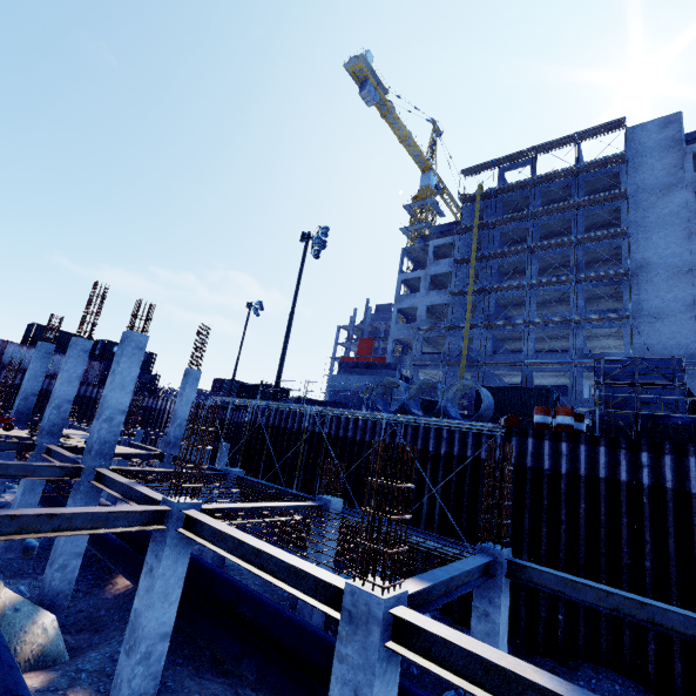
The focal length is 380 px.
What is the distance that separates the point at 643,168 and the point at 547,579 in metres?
41.7

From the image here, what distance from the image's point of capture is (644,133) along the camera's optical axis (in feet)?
117

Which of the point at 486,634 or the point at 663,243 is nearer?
the point at 486,634

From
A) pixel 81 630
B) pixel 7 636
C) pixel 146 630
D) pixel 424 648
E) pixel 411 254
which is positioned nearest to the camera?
pixel 424 648

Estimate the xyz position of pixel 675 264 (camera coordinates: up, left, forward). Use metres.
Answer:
(6.95, -27.28, 31.43)

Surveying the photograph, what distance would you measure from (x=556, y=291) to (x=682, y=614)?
114 ft

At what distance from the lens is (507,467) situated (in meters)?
8.82

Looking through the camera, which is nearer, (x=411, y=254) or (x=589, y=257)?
(x=589, y=257)

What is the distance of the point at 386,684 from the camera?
15.0ft

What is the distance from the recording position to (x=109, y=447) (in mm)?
11174

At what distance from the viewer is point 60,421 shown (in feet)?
47.0

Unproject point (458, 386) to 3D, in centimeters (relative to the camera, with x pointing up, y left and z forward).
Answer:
(-160, -457, 1558)

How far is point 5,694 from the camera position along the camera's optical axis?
17.0ft

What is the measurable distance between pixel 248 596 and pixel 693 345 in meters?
36.0

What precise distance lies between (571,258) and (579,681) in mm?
35539

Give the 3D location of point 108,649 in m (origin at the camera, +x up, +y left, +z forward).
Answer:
(-7.57, 6.01, 9.45)

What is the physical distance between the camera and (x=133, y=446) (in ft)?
66.7

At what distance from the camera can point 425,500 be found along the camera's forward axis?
46.5ft

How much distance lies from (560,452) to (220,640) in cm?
1082

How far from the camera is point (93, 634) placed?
36.5 feet

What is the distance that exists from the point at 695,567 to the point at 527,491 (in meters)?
4.08

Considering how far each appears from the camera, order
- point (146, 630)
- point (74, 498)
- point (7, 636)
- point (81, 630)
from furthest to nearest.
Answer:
point (81, 630)
point (74, 498)
point (7, 636)
point (146, 630)

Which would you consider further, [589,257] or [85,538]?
[589,257]
